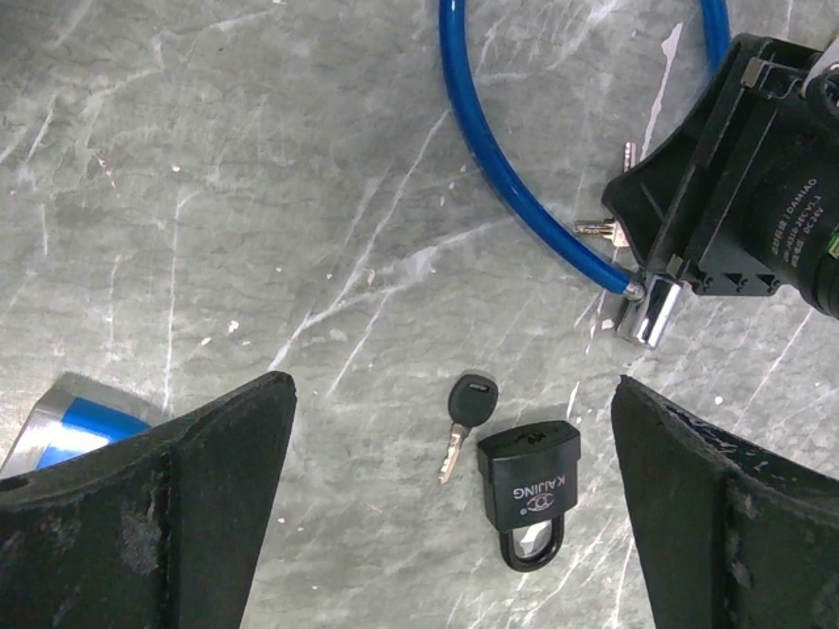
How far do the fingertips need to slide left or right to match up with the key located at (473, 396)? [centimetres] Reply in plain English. Taken left-right from the claw, the key located at (473, 396) is located 0.5 centimetres to the right.
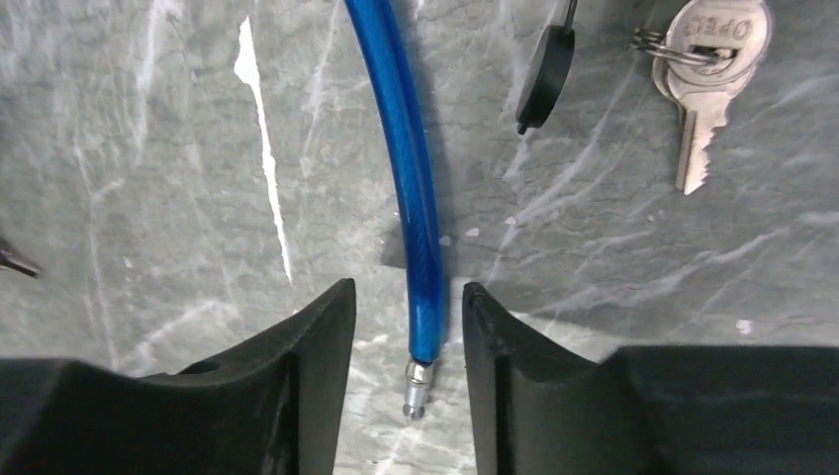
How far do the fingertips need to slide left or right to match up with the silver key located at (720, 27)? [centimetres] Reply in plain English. Taken left-right from the claw, the silver key located at (720, 27) is located 6.6 centimetres to the right.
